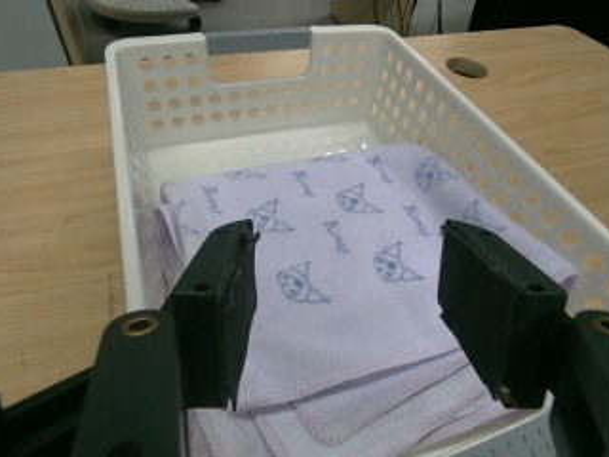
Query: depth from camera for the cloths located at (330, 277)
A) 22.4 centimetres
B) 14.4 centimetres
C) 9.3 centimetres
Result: A
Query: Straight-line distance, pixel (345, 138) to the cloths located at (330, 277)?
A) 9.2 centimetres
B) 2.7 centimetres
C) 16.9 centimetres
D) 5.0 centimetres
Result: C
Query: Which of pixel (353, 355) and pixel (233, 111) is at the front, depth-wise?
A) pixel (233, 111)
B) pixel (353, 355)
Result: B
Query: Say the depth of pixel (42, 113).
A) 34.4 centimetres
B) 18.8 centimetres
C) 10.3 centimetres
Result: A
